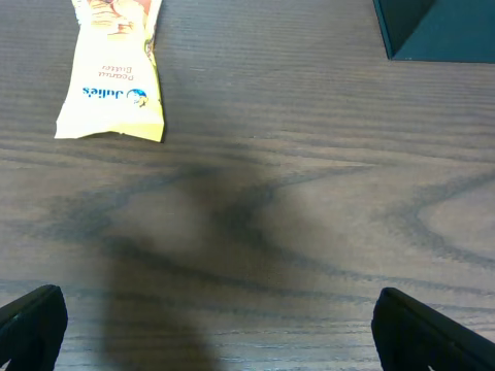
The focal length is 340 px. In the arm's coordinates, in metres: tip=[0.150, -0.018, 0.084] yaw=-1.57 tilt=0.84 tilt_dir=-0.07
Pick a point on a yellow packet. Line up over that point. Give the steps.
Yellow packet: at (112, 103)
Where the gripper would land: (202, 311)
Offset right in the image ~ -0.058 m
Offset up in the image ~ 0.119 m
Image right, in the arm's axes = (cos(yaw), sin(yaw)) = (cos(-1.57), sin(-1.57)) = (0.001, -1.000)
Image up, in the arm's axes = (-sin(yaw), cos(yaw)) = (1.000, 0.001)
Move = offset right * image right + offset up * image up = -0.058 * (0.001, -1.000) + 0.119 * (1.000, 0.001) = (0.119, 0.058) m
New position = tip + move = (0.150, -0.018) + (0.119, 0.058) = (0.269, 0.040) m
Length of the move = sqrt(0.119**2 + 0.058**2) = 0.132 m
Already lined up (within 0.02 m)? 0.132 >= 0.02, so no
